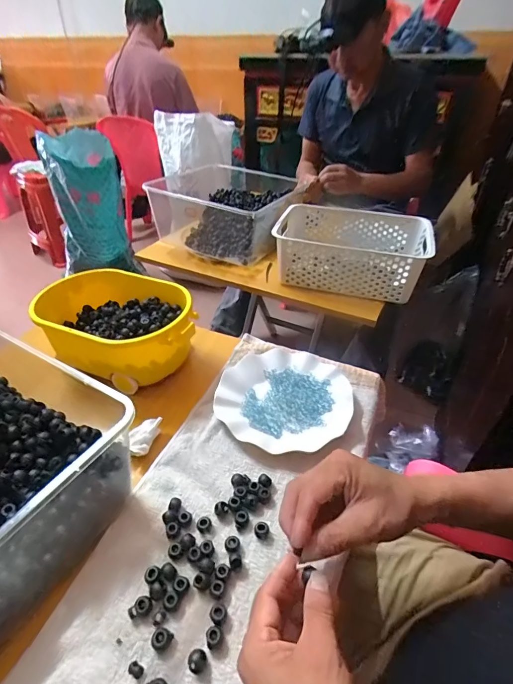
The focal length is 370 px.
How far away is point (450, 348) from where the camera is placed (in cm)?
125.1

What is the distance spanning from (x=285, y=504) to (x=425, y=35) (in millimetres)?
2046

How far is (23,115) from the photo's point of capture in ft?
6.892

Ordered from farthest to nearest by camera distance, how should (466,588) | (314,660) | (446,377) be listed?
(446,377) → (466,588) → (314,660)

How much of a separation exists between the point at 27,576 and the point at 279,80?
1.859 metres

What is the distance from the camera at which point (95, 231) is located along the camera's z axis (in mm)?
1454

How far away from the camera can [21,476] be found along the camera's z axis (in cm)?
37.5

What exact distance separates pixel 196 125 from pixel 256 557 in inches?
55.59

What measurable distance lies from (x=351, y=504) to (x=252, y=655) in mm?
126

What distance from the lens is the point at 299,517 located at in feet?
1.018

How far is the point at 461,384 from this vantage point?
1.197 meters

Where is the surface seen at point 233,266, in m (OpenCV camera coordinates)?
(-0.052, -0.171, 0.832)

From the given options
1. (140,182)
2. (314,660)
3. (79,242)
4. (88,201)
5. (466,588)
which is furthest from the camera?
(140,182)

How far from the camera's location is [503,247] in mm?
1131

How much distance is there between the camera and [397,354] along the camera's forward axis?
125.9 cm

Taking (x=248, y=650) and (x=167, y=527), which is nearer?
(x=248, y=650)

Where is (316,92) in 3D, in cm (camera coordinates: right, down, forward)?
(18.8, -78.3, 115.5)

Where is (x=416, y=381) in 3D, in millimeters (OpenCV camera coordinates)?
(535, 132, 1233)

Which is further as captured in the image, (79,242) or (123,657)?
(79,242)

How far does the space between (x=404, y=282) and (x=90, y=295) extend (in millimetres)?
572

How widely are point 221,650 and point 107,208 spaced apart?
4.744 ft

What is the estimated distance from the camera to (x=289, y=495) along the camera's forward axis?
33.4 cm

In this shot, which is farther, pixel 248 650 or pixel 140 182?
pixel 140 182
